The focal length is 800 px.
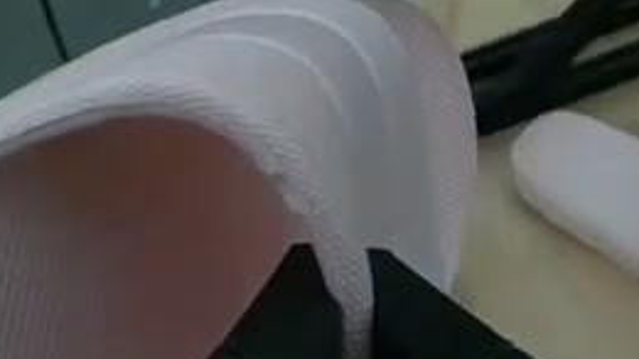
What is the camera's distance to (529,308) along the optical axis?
1.658ft

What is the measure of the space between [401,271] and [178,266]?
0.067 meters

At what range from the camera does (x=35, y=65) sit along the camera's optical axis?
2.231 metres

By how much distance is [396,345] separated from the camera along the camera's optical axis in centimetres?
7.8

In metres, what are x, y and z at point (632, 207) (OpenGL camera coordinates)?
(0.190, -0.017, -0.497)

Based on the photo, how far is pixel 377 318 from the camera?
8.5cm

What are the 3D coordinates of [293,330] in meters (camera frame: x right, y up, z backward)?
(-0.003, -0.015, -0.078)

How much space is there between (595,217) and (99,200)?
420 mm

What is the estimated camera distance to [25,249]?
0.454ft

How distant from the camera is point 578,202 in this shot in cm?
51.4

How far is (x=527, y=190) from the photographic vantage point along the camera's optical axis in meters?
0.539

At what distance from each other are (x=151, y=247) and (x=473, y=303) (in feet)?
1.288

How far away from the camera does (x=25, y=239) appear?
13.7cm

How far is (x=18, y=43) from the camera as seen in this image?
2320 millimetres

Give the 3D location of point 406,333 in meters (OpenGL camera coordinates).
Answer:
(0.008, -0.015, -0.079)
